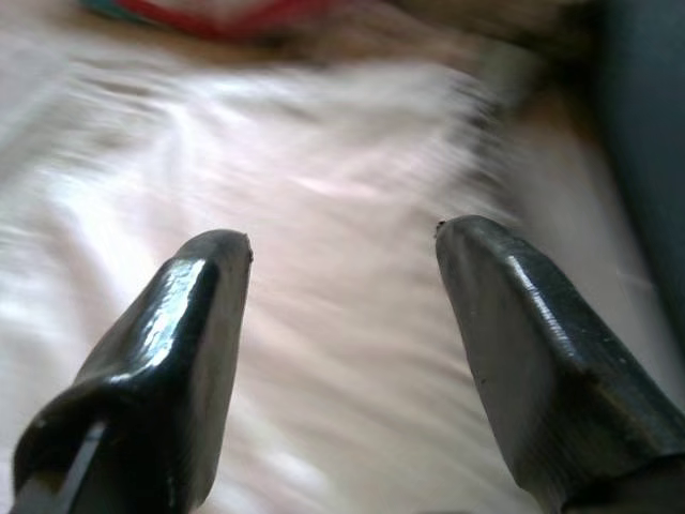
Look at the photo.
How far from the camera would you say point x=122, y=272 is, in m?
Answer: Approximately 0.272 m.
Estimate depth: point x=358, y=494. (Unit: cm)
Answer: Approximately 16.7 cm.
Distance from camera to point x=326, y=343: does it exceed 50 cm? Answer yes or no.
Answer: No.
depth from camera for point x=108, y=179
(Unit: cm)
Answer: Approximately 36.3 cm.
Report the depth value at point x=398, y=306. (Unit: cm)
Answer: Approximately 23.5 cm.
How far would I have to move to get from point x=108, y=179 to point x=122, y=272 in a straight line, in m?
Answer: Approximately 0.131 m.
